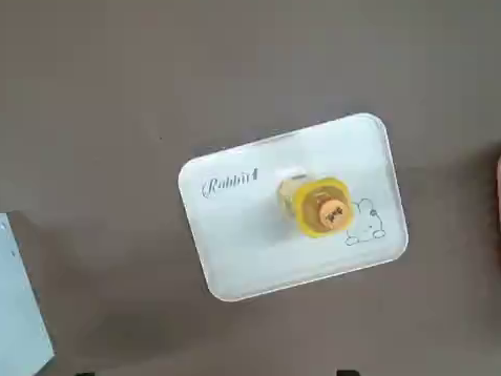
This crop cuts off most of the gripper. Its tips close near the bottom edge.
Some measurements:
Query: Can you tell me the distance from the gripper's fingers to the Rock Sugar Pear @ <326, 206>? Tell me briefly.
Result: Around 0.258 m, I'd say.
